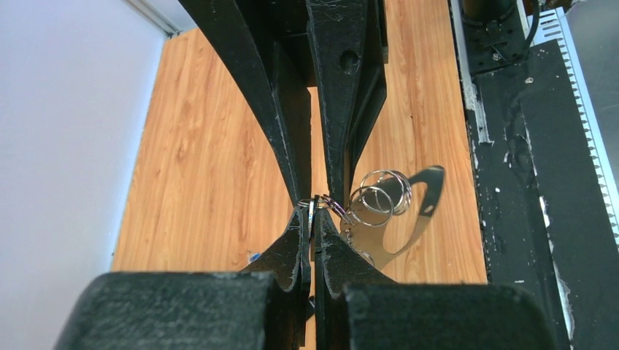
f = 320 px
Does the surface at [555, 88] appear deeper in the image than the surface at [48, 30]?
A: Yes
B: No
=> B
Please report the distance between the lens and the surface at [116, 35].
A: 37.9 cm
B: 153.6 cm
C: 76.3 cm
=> C
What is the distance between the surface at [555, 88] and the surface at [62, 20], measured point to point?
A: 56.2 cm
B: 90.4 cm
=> B
